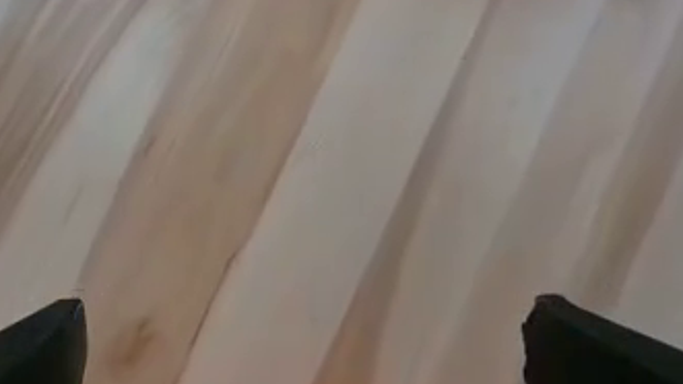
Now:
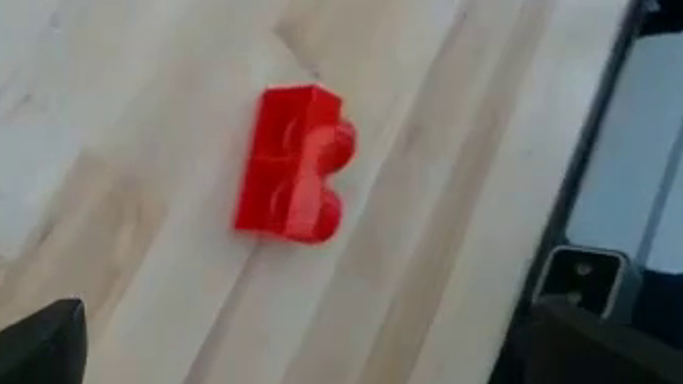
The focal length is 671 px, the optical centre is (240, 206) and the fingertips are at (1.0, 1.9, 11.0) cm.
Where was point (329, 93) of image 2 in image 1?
out of view
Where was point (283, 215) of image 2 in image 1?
out of view
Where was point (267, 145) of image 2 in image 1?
out of view
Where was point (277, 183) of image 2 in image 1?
out of view
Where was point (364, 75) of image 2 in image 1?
out of view
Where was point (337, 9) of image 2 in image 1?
out of view
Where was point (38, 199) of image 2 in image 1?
out of view
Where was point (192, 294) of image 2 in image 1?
[428, 34]
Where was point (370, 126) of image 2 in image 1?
out of view
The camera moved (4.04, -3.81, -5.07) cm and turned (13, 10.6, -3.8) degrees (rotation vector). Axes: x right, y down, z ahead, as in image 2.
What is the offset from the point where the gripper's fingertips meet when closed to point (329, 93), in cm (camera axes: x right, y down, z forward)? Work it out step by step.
Same point in image 1: out of view, so can't triangulate
Depth ≈ 27.2 cm
Right of the camera = (x − centre x) × depth / focal length = (329 − 240) × 27.2 / 671 = 3.6 cm
Down from the camera = (y − centre y) × depth / focal length = (93 − 206) × 27.2 / 671 = -4.6 cm
From the fingertips = (right, down, depth) − fingertips = (3.6, -4.6, 27.2) − (1.0, 1.9, 11.0) = (2.6, -6.5, 16.2) cm
Is that point where the fingertips would close? no
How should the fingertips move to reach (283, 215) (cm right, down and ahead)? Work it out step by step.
Same point in image 1: out of view, so can't triangulate
Depth ≈ 26.5 cm
Right of the camera = (x − centre x) × depth / focal length = (283 − 240) × 26.5 / 671 = 1.7 cm
Down from the camera = (y − centre y) × depth / focal length = (215 − 206) × 26.5 / 671 = 0.4 cm
From the fingertips = (right, down, depth) − fingertips = (1.7, 0.4, 26.5) − (1.0, 1.9, 11.0) = (0.7, -1.5, 15.5) cm
Is that point where the fingertips would close? no
